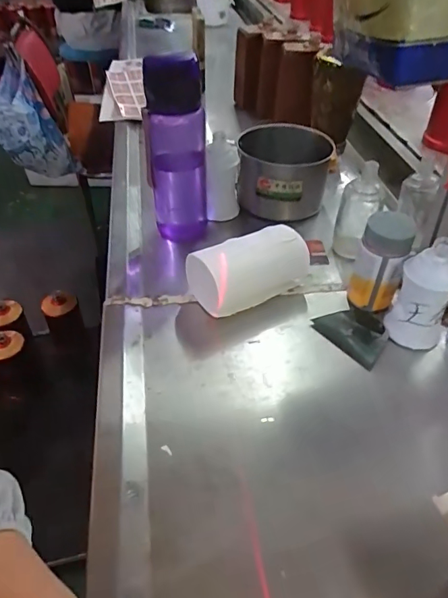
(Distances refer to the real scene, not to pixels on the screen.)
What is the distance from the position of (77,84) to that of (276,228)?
6.674 feet

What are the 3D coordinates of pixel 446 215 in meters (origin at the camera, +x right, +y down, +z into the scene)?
(0.234, -0.087, 0.499)

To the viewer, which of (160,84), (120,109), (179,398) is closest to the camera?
(179,398)

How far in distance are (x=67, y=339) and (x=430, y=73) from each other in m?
1.169

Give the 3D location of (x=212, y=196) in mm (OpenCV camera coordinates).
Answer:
(-16, -140, 653)

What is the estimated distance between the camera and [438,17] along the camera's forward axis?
1.116 ft

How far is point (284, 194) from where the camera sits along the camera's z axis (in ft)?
2.155

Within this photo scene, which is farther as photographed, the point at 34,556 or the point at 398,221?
the point at 398,221

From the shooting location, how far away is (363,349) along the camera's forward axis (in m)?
0.499

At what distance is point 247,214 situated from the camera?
70.6 cm

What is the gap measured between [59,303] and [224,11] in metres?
1.078

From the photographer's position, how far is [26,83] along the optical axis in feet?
3.913

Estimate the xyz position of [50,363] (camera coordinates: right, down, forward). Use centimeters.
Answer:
(-48.5, 18.0, 133.0)

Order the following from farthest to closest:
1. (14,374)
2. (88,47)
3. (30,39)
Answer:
(88,47), (30,39), (14,374)

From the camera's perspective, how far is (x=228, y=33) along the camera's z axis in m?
1.516

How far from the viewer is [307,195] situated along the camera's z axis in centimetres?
67.1

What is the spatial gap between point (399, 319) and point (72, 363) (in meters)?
1.034

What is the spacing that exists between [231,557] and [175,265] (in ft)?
1.383

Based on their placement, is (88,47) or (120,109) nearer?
(120,109)

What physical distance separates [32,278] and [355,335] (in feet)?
4.622

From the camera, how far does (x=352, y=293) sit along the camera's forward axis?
22.10 inches

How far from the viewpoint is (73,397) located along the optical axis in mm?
1330

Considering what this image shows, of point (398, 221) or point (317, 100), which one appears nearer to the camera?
point (398, 221)
